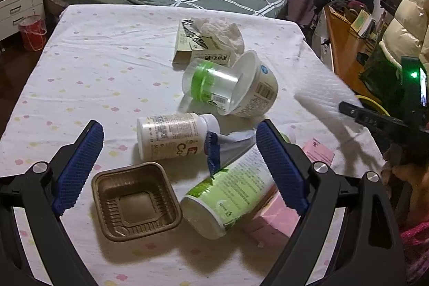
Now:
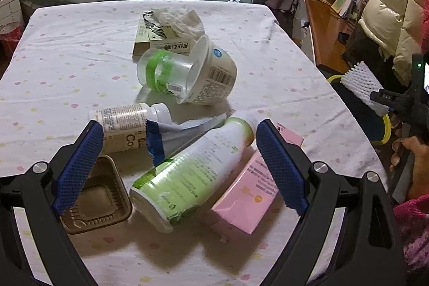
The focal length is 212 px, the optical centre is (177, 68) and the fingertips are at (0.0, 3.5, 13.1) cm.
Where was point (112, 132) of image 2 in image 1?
[164, 140]
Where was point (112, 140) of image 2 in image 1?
[163, 148]
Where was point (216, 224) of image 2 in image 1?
[258, 230]
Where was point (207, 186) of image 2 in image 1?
[257, 195]
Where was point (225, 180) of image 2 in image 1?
[270, 189]
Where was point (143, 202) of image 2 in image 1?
[197, 210]
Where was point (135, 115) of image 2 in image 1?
[187, 124]
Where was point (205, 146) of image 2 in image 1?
[254, 157]
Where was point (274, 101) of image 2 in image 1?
[304, 118]
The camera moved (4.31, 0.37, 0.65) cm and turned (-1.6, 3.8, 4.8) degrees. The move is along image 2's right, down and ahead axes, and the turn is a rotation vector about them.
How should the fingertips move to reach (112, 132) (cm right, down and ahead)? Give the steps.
Match in image 1: (164, 140)
Lens distortion: too large to triangulate
Depth ≈ 19.2 cm
Right of the camera ≈ -6.3 cm
Down from the camera ≈ 6.2 cm
Offset = (right, down, depth) − fingertips = (-6.3, 6.2, 19.2) − (0.0, 3.5, 13.1) = (-6.3, 2.7, 6.1) cm
Between the fingers? no
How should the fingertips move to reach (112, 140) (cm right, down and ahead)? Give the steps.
Match in image 1: (163, 148)
Lens distortion: too large to triangulate
Depth ≈ 19.2 cm
Right of the camera ≈ -6.3 cm
Down from the camera ≈ 7.0 cm
Offset = (right, down, depth) − fingertips = (-6.3, 7.0, 19.2) − (0.0, 3.5, 13.1) = (-6.3, 3.5, 6.1) cm
Between the fingers? no
